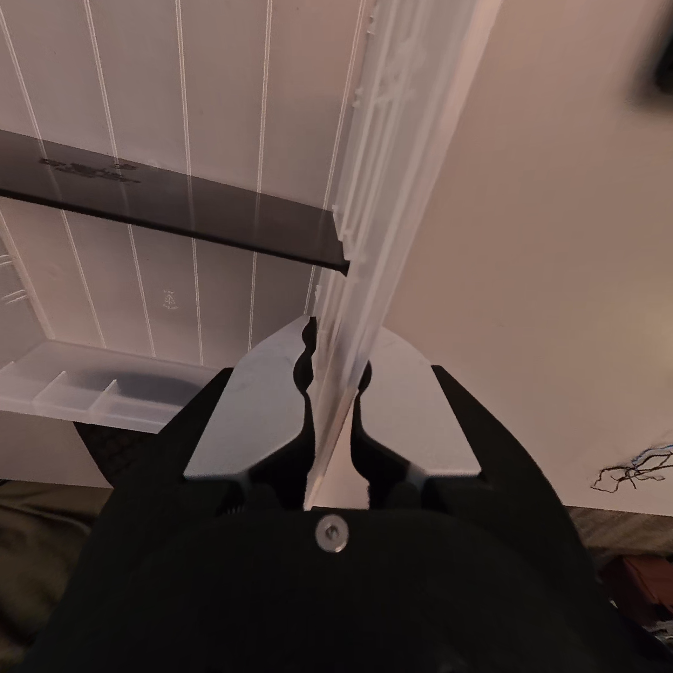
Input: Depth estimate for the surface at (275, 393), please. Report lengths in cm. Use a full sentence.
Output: The surface at (275, 393) is at a depth of 8.5cm.
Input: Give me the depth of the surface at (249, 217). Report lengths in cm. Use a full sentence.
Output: The depth of the surface at (249, 217) is 10.5cm.
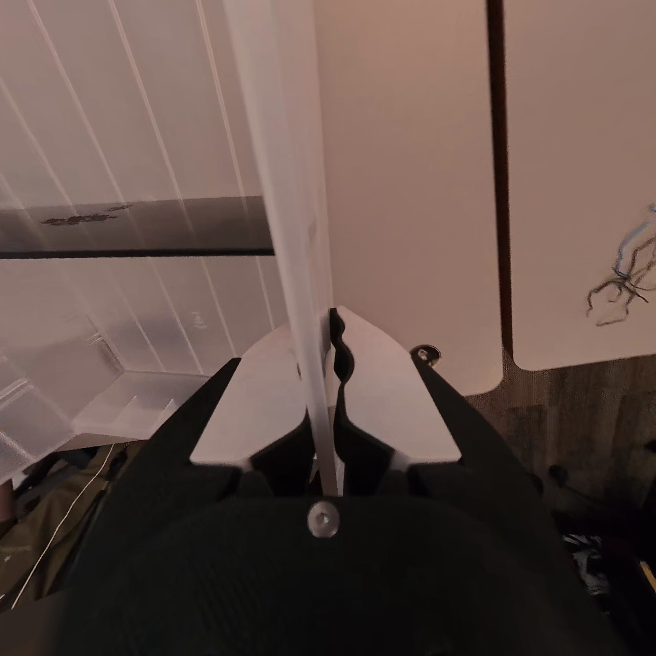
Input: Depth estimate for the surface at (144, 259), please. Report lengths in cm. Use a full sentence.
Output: The surface at (144, 259) is at a depth of 15.8cm.
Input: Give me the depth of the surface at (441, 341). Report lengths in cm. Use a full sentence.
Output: The depth of the surface at (441, 341) is 28.7cm.
